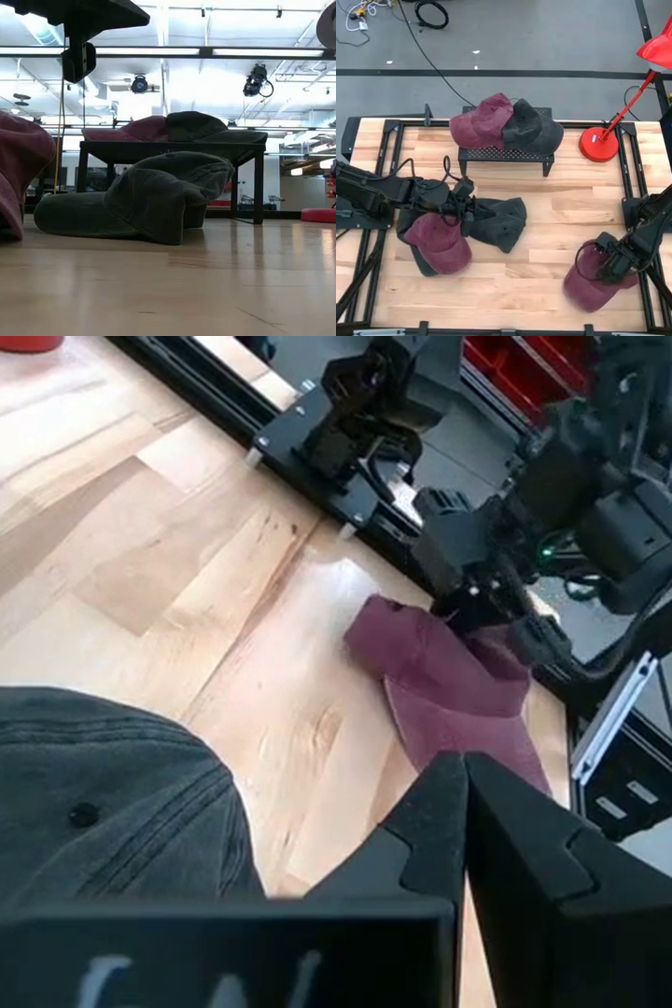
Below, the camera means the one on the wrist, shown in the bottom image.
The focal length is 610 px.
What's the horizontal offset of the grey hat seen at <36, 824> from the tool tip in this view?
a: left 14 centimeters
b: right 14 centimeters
a: left 14 centimeters
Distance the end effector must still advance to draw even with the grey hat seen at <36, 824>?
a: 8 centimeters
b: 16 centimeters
a: 8 centimeters
